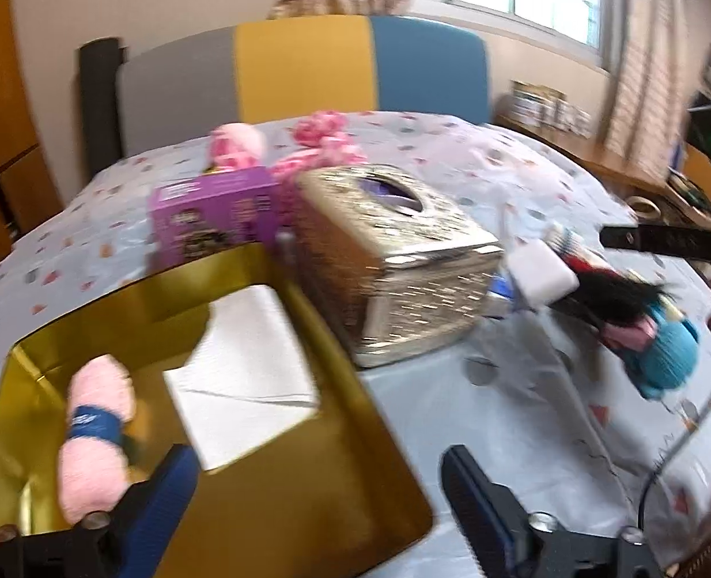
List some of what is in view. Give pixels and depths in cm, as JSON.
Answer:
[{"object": "purple carton", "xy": [212, 219], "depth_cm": 29.9}, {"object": "white paper", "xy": [246, 374], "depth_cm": 25.0}, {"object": "pink yarn skein", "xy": [95, 445], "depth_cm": 16.1}, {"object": "glittery gold tissue box", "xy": [390, 259], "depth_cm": 21.4}]

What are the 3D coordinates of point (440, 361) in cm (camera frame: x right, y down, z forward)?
(7.0, 5.7, 28.0)

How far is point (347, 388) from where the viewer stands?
21.5 cm

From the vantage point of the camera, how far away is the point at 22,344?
0.221m

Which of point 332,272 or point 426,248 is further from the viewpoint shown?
point 332,272

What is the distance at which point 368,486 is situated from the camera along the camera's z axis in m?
0.194

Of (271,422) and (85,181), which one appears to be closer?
(271,422)

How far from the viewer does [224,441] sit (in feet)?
0.695

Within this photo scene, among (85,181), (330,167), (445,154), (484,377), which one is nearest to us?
(484,377)

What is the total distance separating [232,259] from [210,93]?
81.0cm

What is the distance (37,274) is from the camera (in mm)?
385

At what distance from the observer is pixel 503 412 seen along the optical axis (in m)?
0.241

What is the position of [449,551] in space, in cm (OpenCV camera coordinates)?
(6.1, 14.9, 16.0)

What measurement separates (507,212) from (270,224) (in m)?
0.351

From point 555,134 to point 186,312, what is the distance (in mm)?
1378

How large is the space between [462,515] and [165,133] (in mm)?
1109

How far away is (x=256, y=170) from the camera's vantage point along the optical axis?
0.329 meters

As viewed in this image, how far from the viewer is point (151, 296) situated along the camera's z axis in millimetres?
287
